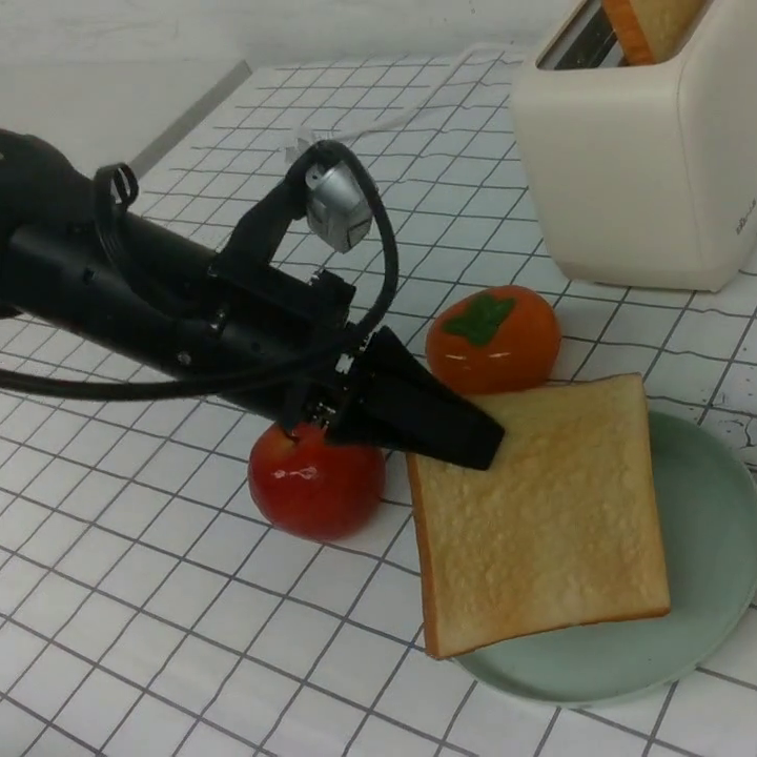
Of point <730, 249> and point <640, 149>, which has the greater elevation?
point <640, 149>
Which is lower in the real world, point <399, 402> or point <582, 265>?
point <582, 265>
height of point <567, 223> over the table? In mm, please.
74
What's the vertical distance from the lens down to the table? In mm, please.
419
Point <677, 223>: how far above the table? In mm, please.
77
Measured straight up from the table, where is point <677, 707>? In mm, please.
0
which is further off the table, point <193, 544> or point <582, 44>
point <582, 44>
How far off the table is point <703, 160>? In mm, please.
114
